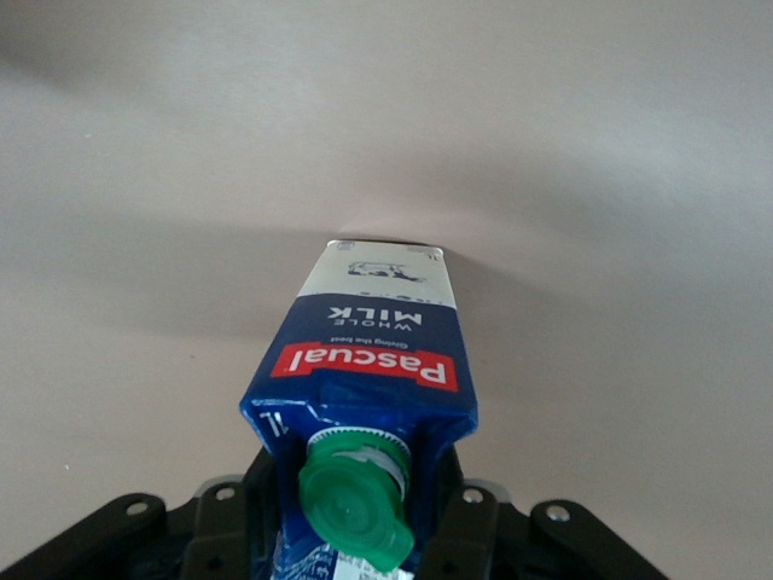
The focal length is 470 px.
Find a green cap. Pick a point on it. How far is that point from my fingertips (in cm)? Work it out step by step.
Where the fingertips would meet: pixel (360, 472), depth ≈ 16.4 cm
Green cap: pixel (355, 471), depth ≈ 11.3 cm
Ahead = object depth - fingertip depth = 11.3 - 16.4 = -5.1 cm
Right of the fingertips ≈ 0.2 cm
Down from the fingertips ≈ -1.9 cm
Distance = √(ahead² + right² + down²) = √((-5.1)² + 0.2² + (-1.9)²) = 5.4 cm
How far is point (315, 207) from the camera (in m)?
0.307
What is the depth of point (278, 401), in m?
0.124
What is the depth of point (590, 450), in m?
0.370
